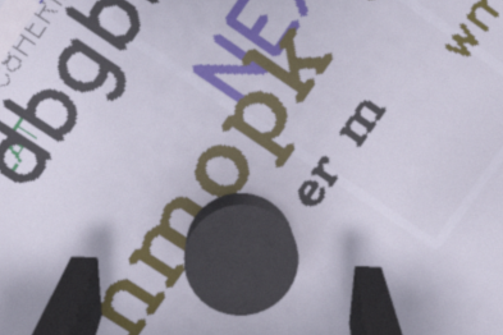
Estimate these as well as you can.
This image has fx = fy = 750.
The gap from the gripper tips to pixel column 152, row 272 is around 1 in.
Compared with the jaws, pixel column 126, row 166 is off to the left.
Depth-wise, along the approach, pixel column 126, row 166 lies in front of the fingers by 1 in.
